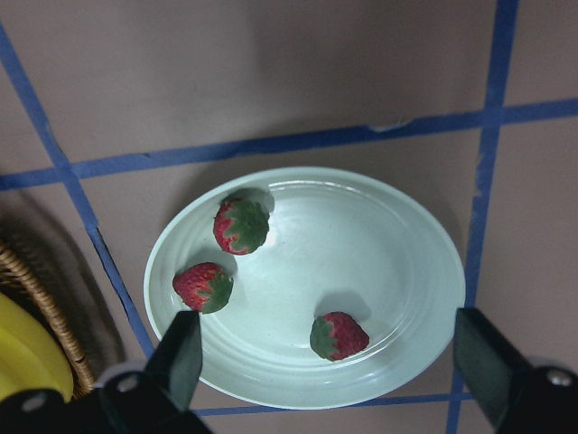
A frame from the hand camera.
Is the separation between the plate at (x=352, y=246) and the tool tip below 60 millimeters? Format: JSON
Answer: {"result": false}
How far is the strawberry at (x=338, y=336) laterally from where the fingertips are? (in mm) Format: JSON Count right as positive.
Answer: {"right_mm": 14}
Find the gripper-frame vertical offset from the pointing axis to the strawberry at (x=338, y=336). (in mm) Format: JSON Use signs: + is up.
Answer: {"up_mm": -65}
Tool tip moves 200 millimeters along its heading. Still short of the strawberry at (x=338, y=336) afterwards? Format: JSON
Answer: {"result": false}
